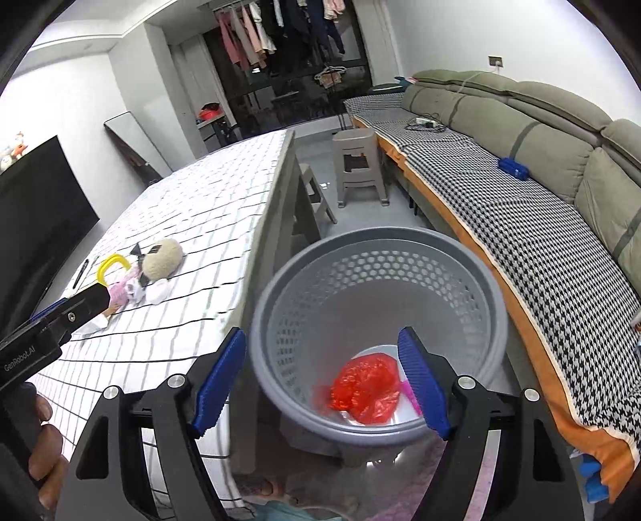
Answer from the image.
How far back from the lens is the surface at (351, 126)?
3.23 m.
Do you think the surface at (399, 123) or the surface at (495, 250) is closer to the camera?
The surface at (495, 250).
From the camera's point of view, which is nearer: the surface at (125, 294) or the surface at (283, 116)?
The surface at (125, 294).
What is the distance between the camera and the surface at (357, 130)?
1.53 m.
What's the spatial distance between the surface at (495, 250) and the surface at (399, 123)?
1.62 m.
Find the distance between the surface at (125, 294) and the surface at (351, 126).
3.78 m.
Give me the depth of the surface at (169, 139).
1.86 m.
